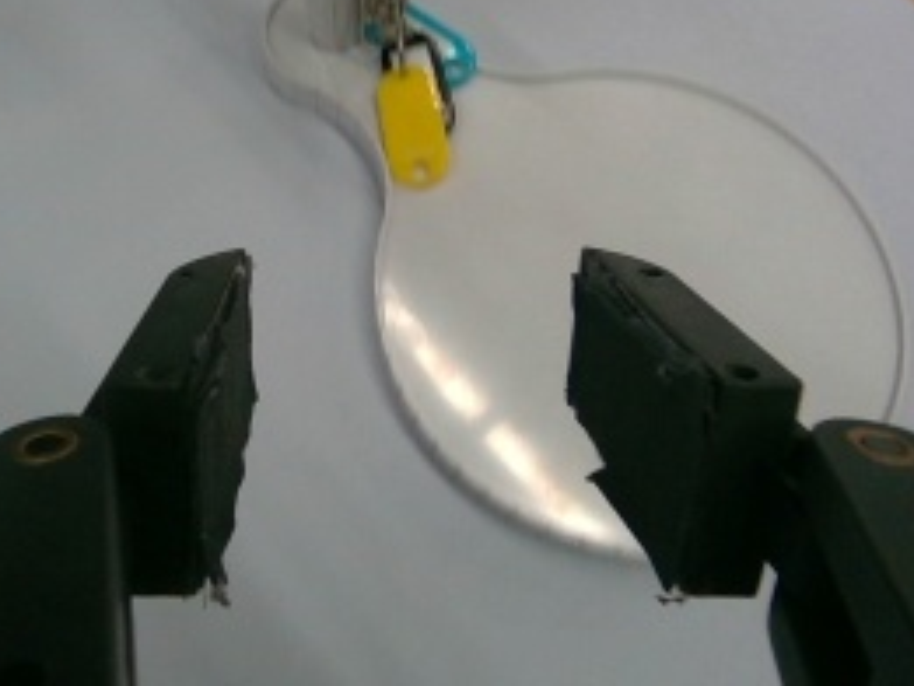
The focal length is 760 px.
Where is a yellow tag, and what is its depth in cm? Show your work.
Position in the image: (407, 99)
Opposite edges: (403, 66), (423, 187)
Span in the image = √((423 - 403)² + (187 - 66)²) = 123 px
True span ≈ 4.6 cm
Distance from the camera = focal length × true span / span in the image = 760 × 4.6 / 123 = 28.4 cm
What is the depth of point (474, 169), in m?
0.269
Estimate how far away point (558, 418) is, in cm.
23.1
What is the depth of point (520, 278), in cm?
25.1
